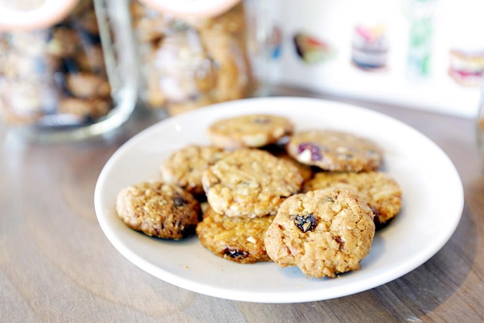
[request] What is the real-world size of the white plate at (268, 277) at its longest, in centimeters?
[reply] ~21.0 cm
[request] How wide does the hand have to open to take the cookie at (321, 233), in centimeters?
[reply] ~5.8 cm
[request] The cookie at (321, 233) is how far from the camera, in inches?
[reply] ~14.9 in
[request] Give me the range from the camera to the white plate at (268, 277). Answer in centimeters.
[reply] ~37.9 cm
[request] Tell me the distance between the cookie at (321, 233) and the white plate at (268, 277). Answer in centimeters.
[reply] ~3.7 cm
